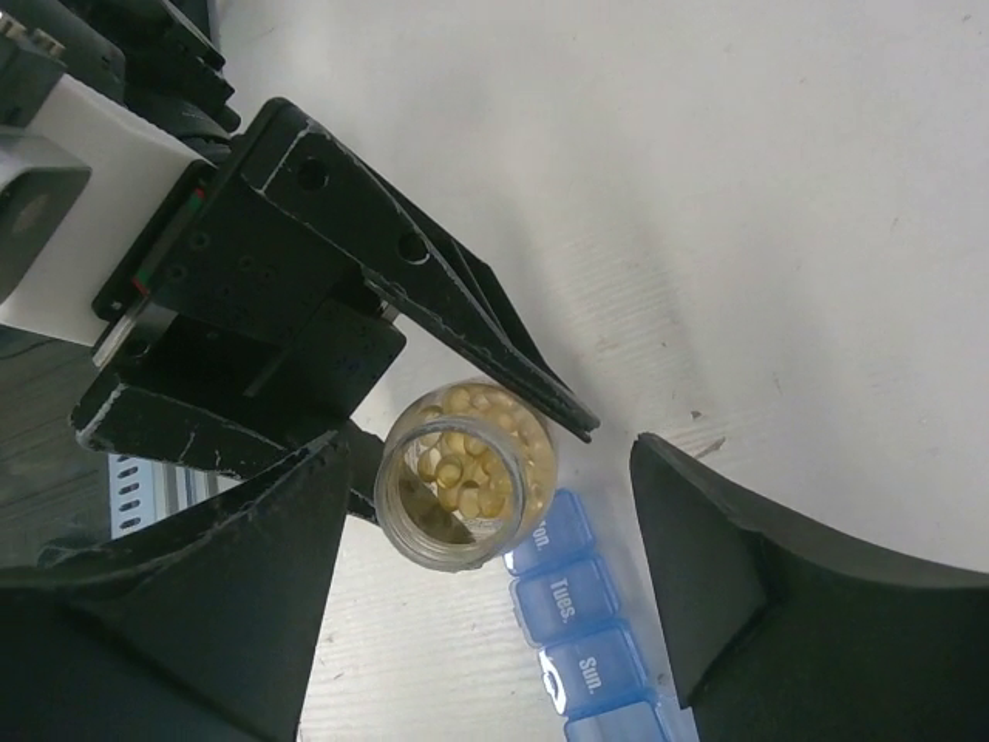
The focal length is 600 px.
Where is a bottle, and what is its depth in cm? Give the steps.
Position in the image: (465, 486)
Endpoints: (395, 544), (529, 410)
Size in the image = √((529 − 395)² + (544 − 410)²) = 190 px
Physical size ≈ 5.2 cm
Distance from the camera = focal length × physical size ÷ size in the image = 600 × 5.2 ÷ 190 = 16.4 cm
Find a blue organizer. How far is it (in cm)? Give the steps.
Position in the image: (561, 602)
Endpoints: (518, 615), (611, 585)
Size in the image = √((611 − 518)² + (615 − 585)²) = 98 px
Physical size ≈ 4.1 cm
Distance from the camera = focal length × physical size ÷ size in the image = 600 × 4.1 ÷ 98 = 25.1 cm
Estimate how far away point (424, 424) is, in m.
0.147
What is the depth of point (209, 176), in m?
0.154
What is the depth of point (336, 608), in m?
0.311
